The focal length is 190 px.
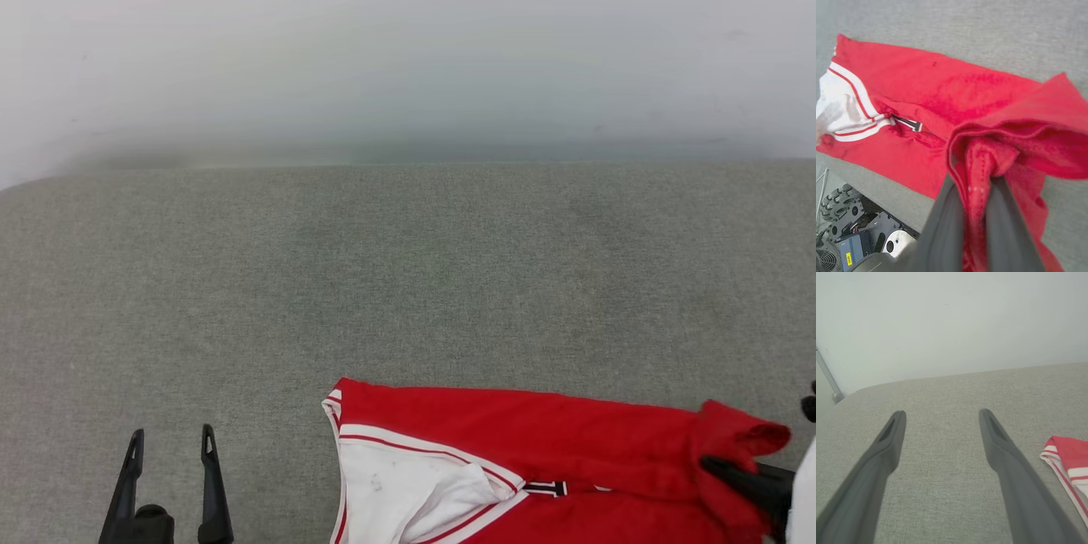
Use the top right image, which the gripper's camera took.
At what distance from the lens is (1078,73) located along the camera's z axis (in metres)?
0.14

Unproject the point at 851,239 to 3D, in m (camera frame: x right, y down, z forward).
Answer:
(-0.260, 0.270, 0.501)

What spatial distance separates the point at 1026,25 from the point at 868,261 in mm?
462

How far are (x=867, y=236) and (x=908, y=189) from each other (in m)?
0.40

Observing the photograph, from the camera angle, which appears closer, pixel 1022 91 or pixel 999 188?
pixel 999 188

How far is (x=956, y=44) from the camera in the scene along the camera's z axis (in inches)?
7.90

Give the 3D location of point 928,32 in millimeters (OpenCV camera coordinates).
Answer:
(-29, -125, 225)

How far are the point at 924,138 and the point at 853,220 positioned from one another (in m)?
0.45

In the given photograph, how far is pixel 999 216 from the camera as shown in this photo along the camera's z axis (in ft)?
0.20

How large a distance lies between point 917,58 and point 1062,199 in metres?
0.21

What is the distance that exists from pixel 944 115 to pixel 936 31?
0.11 metres

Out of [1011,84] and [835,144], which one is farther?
[835,144]

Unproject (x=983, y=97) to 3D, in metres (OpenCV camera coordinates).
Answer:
(0.029, -0.036, 0.170)

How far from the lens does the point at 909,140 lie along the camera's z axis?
214mm

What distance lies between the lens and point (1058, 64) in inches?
5.72

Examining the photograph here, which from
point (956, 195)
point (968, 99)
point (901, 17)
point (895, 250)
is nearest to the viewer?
point (956, 195)

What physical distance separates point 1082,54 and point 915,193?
0.21 meters

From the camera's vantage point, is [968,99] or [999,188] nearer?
[999,188]

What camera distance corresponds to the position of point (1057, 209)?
0.446ft

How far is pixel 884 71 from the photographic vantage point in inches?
9.53

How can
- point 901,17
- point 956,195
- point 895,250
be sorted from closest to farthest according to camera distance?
point 956,195 < point 901,17 < point 895,250

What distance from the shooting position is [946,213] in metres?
0.06

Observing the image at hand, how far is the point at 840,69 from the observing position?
0.28 m
